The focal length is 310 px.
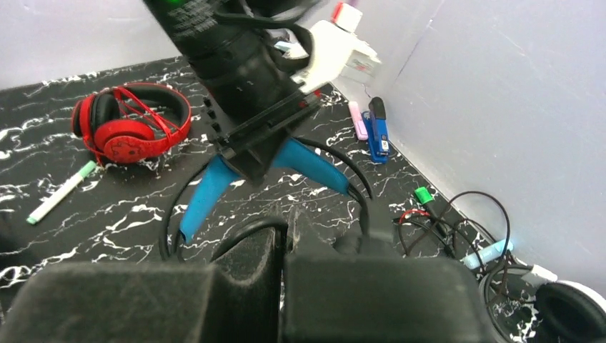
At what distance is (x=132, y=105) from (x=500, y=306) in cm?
76.2

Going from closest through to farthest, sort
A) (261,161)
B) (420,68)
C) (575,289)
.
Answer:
(261,161)
(575,289)
(420,68)

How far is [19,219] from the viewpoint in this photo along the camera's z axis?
1.455 feet

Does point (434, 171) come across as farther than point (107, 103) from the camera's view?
Yes

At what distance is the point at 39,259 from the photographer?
1.375ft

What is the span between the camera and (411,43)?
2.016 ft

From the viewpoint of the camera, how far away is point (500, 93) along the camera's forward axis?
52.0cm

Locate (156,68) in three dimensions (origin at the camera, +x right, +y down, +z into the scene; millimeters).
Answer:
(-331, -237, 691)

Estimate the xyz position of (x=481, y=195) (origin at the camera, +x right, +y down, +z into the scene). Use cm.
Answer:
(35.2, 4.1, 61.0)

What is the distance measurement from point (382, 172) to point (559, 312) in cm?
37.2

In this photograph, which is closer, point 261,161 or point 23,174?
point 261,161

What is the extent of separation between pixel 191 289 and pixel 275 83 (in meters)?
0.228

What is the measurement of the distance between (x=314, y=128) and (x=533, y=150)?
1.330 feet

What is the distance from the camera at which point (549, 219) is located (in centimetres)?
53.1

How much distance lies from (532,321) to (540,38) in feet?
1.497

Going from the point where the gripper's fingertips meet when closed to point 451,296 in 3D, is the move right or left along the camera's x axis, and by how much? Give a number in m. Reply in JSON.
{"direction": "right", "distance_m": 0.023}

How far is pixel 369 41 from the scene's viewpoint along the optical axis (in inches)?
27.15

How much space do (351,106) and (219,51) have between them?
572 millimetres

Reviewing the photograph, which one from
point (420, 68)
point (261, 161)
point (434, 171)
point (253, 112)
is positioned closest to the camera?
point (253, 112)

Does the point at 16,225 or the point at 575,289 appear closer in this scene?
the point at 16,225

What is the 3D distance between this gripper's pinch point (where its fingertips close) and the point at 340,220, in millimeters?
422

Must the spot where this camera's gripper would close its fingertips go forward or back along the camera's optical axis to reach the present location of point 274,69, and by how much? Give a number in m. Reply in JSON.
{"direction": "forward", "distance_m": 0.095}

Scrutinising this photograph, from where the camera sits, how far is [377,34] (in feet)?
2.182

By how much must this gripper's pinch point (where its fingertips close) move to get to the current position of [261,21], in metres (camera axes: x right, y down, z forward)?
(-0.019, -0.115, 0.046)

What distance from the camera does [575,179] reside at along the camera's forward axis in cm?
48.1

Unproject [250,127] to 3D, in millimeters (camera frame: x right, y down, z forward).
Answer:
(-42, -37, 244)

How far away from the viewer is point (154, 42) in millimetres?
693
